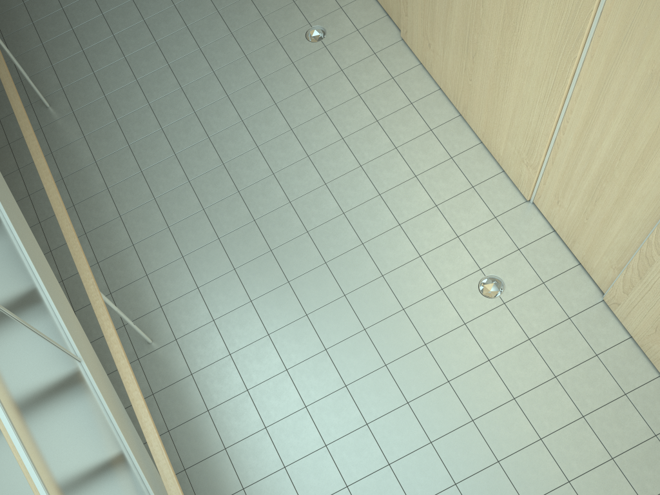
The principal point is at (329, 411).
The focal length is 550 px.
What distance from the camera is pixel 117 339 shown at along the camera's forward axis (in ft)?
10.7

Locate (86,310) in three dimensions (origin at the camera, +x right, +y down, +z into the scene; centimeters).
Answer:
(-194, -80, 436)

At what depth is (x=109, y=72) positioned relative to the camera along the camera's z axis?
506 cm

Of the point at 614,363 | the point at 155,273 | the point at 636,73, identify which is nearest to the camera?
the point at 636,73

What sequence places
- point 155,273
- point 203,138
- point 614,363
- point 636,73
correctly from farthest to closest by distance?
point 203,138
point 155,273
point 614,363
point 636,73

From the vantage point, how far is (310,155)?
4521mm

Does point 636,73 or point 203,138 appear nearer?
point 636,73

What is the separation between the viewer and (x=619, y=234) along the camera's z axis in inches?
135

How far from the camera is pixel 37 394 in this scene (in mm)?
2277

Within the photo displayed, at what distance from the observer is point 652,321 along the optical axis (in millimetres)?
3475

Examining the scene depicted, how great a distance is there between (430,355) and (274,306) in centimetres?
124

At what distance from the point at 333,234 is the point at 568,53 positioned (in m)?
1.89

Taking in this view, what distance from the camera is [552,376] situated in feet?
12.3

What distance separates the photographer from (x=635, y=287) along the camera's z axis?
11.4 ft

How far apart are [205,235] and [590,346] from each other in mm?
3032

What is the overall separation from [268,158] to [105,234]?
1.50 meters

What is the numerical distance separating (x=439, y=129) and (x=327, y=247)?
137 centimetres

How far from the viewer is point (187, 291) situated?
430 cm

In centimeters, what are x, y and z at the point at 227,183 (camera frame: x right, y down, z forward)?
(-85, -189, 454)

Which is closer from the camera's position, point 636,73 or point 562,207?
point 636,73

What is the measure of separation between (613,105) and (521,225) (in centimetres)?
119

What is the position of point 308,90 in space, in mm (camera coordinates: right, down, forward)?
(-186, -2765, 4719)

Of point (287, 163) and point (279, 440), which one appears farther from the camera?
point (287, 163)
